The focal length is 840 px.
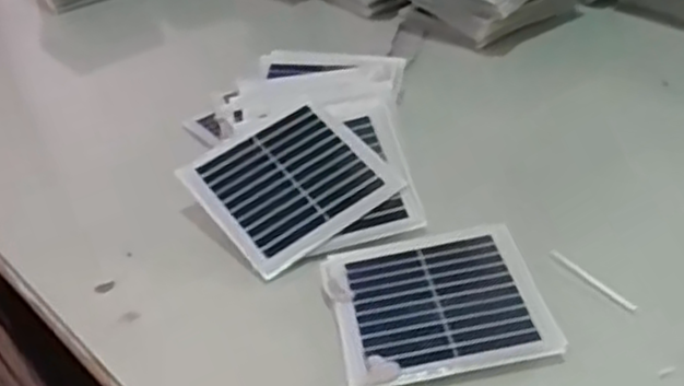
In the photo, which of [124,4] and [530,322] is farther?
[124,4]

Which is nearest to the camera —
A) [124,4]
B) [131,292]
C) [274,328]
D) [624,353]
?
[624,353]

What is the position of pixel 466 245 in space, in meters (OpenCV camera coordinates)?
(0.064, 0.027, 0.428)

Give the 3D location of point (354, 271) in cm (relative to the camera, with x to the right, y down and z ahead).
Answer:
(0.6, 4.0, 42.4)

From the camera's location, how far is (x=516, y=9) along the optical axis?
603 millimetres

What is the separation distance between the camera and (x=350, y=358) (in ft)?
1.24

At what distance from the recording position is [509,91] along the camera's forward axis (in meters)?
0.58

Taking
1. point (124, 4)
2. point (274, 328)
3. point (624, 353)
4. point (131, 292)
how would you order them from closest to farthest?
point (624, 353), point (274, 328), point (131, 292), point (124, 4)

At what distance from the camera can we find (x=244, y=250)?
0.45m

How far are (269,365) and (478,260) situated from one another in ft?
0.38

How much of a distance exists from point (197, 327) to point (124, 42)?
508mm

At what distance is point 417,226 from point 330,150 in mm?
75

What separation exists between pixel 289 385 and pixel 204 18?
580 mm

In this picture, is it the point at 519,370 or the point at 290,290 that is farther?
the point at 290,290

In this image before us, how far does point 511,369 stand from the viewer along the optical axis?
361 millimetres

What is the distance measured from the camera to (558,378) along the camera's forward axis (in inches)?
13.98

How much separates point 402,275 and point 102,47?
1.774 ft

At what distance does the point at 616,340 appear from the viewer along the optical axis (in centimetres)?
36.7

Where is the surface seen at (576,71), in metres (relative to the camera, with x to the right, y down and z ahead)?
(0.165, -0.085, 0.580)

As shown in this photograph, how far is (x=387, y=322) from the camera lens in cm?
39.4

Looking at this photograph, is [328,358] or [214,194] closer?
[328,358]

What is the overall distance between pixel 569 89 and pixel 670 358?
25.2 cm

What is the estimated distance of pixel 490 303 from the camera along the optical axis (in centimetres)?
39.2
